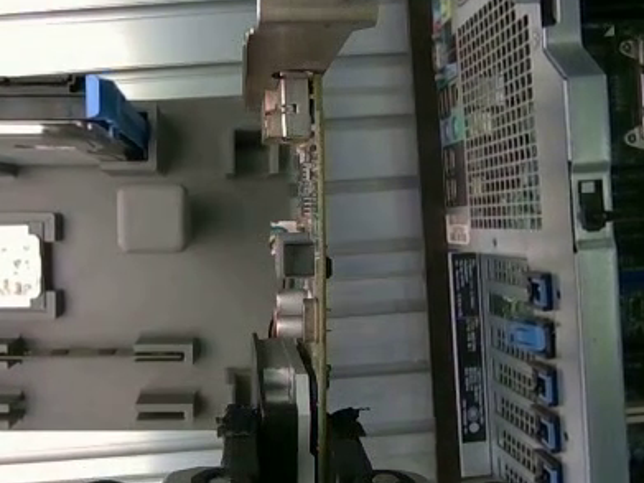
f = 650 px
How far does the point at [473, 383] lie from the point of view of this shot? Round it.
~41 cm
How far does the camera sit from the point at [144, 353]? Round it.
~38 cm
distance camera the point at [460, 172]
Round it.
~38 cm
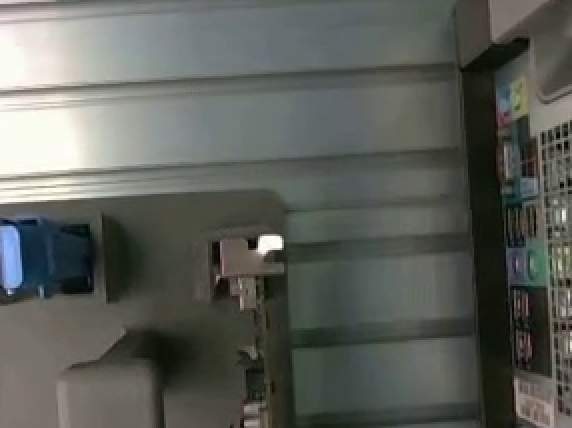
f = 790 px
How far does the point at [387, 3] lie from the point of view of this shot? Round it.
~38 cm
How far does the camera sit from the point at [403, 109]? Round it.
~37 cm
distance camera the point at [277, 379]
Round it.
~28 cm
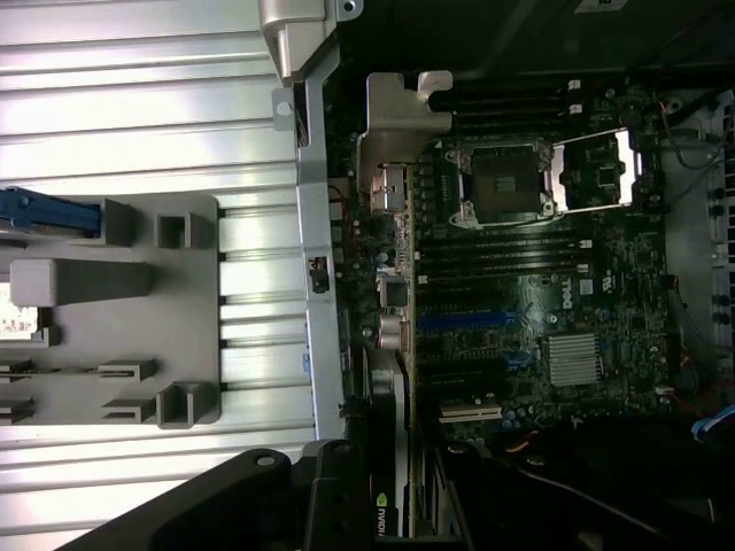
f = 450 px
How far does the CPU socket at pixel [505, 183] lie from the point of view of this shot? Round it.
~39 cm
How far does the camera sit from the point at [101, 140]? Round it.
~41 cm
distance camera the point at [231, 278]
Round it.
~41 cm
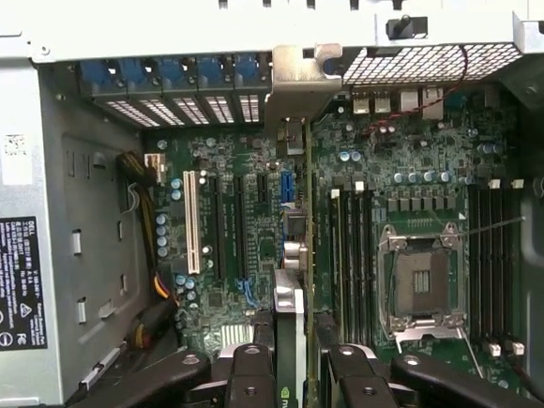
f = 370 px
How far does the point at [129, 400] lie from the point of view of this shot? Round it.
~8 cm
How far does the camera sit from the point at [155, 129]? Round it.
~31 cm
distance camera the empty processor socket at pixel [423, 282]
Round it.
~32 cm
